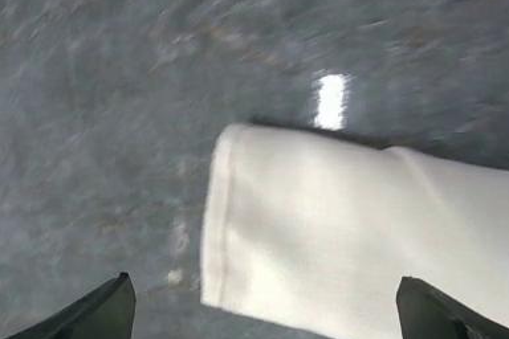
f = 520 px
Input: Distance from the end of the fingers to the cloth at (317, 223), please. Give it in meters. Round it.
Output: 0.08 m
